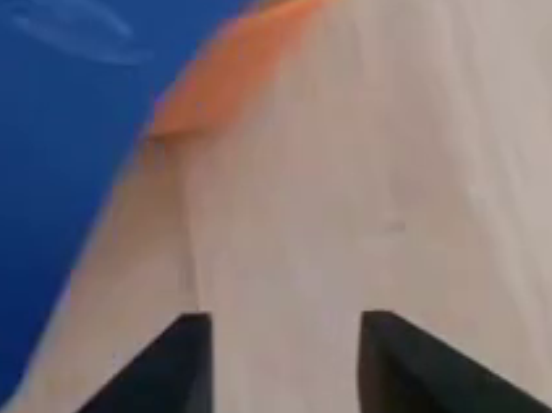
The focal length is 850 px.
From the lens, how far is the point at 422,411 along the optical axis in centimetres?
8.3

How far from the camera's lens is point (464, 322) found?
0.181 meters

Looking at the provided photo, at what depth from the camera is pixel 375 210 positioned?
0.604 feet

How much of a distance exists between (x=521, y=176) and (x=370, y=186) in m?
0.038

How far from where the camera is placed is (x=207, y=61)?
5.28 inches

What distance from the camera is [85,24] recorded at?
112mm

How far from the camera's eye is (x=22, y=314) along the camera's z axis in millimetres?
104

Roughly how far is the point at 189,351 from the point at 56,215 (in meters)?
0.028

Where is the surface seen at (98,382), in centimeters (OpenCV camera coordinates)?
(-3.3, 3.2, 15.3)

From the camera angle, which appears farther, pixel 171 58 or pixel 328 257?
pixel 328 257

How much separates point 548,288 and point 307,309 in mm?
56

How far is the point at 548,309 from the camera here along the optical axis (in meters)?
0.188

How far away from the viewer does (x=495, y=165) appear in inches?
7.80

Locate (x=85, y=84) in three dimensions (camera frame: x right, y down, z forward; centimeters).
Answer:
(-2.5, -1.6, 10.9)

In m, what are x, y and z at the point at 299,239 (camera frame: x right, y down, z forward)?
(0.004, 0.007, 0.176)

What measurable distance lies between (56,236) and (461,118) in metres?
0.120

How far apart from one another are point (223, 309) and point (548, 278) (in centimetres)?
7.4

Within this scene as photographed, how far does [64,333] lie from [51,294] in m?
0.052

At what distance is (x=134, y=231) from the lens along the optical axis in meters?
0.166
